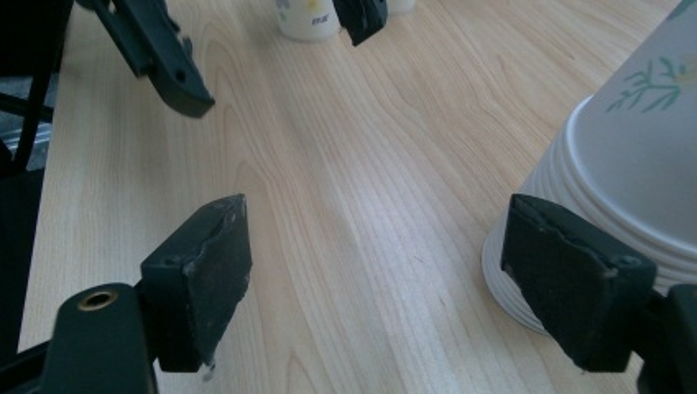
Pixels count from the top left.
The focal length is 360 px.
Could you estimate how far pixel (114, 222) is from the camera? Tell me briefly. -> The camera is 21 centimetres from pixel (114, 222).
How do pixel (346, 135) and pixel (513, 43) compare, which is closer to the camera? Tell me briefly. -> It looks like pixel (346, 135) is nearer.
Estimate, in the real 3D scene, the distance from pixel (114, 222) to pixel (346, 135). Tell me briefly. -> It comes to 16 centimetres.
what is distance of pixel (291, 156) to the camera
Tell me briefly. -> Pixel (291, 156) sits about 24 centimetres away.
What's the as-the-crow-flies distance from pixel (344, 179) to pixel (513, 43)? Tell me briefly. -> It's about 21 centimetres.
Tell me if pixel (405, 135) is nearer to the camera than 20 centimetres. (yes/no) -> no
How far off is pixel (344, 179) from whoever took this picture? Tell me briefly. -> Its depth is about 23 centimetres.
